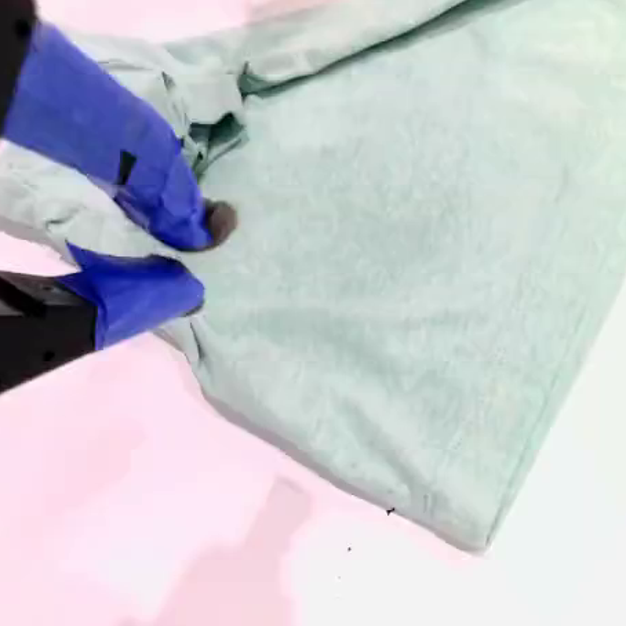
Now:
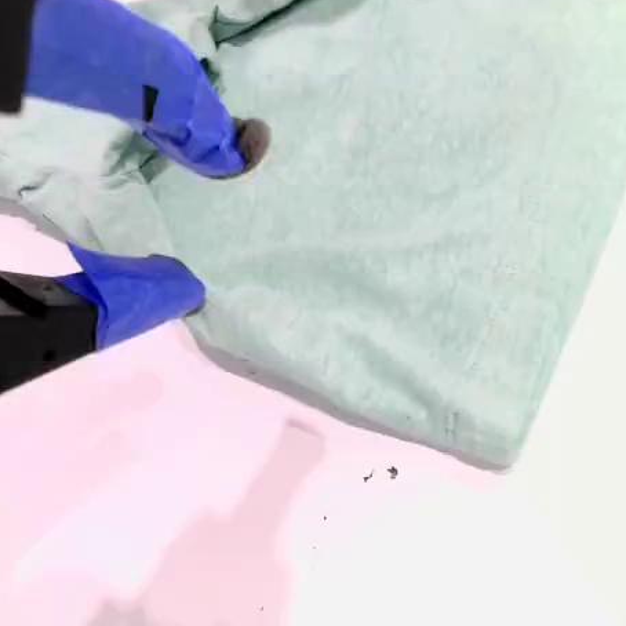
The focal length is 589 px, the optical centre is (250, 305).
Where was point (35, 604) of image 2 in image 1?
[59, 620]
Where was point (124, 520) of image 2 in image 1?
[144, 544]
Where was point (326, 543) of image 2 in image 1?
[334, 579]
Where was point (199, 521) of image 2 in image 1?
[214, 550]
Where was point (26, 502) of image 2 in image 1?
[52, 521]
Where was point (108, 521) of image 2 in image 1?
[128, 545]
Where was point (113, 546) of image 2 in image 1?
[133, 569]
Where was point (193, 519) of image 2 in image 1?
[209, 547]
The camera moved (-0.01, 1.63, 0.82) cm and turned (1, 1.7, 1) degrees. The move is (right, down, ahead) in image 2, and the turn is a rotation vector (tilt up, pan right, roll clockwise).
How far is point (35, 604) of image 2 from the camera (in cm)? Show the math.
Same point in image 1: (59, 620)
Lens distortion: too large to triangulate
Estimated depth ≈ 17.9 cm
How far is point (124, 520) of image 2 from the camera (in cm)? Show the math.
Same point in image 1: (144, 544)
Lens distortion: too large to triangulate
Estimated depth ≈ 17.7 cm
